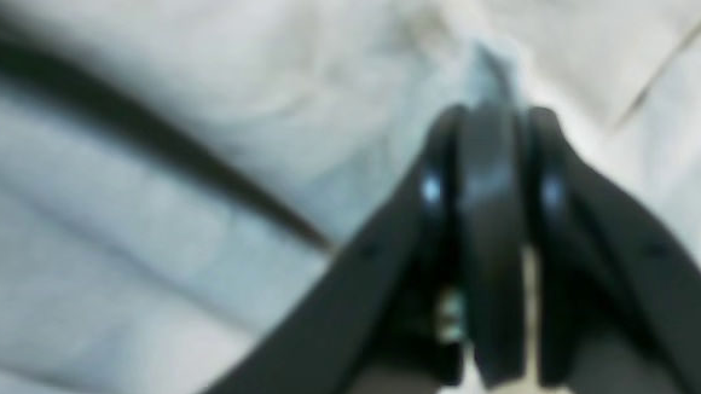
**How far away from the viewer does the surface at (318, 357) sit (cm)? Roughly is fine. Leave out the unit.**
7

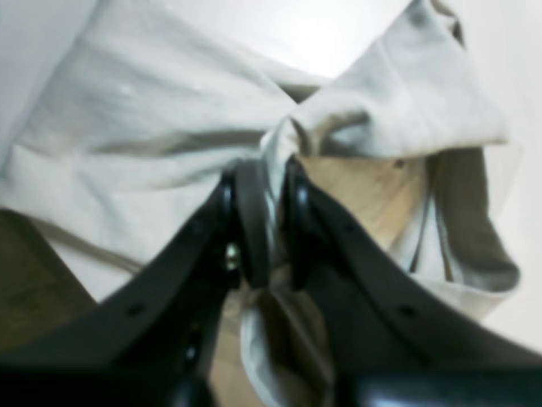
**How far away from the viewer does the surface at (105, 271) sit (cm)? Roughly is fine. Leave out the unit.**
18

